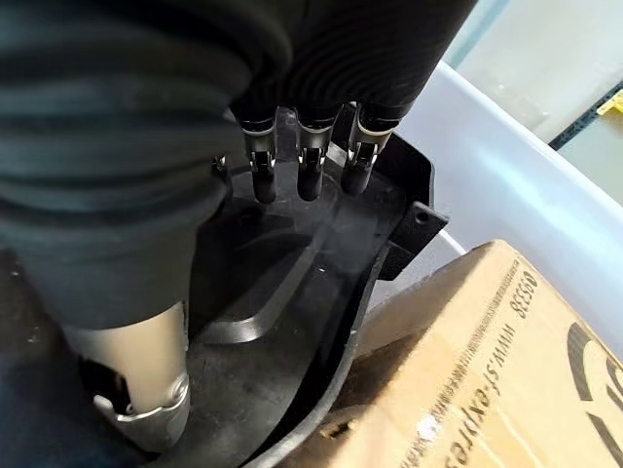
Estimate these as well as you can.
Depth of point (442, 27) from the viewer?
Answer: 6.6 centimetres.
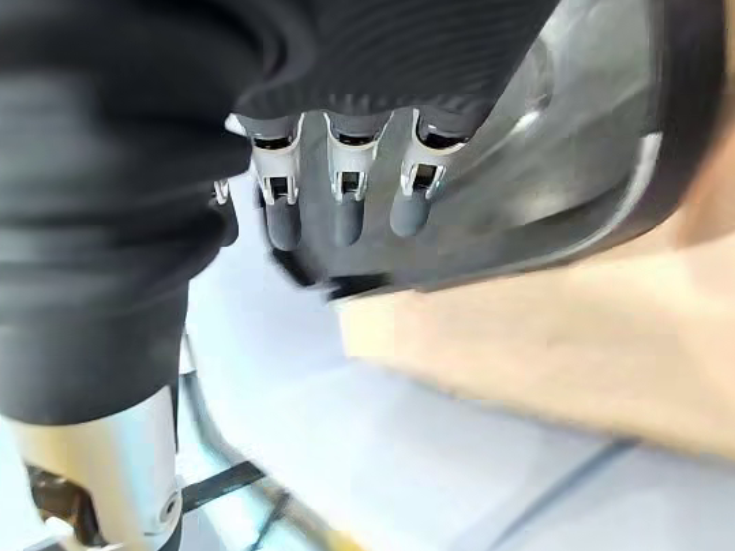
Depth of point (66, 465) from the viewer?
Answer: 6.1 centimetres.
